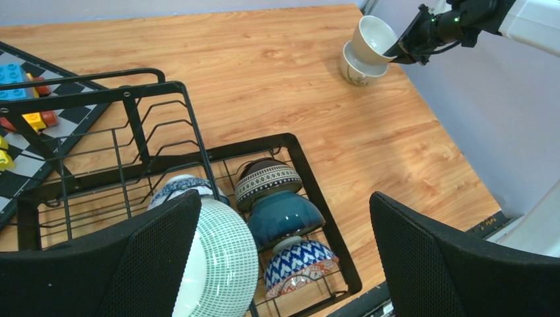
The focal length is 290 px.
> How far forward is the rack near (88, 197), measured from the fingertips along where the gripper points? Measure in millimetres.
153
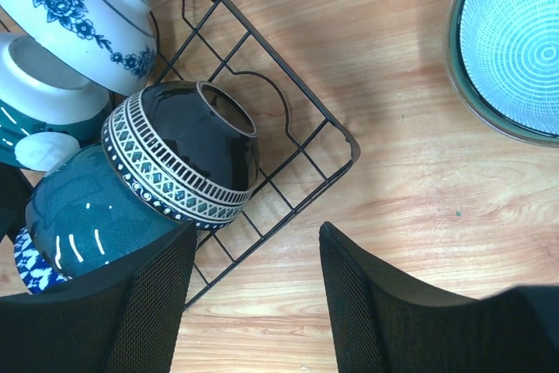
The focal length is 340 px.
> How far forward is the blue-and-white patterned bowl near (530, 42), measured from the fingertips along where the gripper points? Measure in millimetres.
107
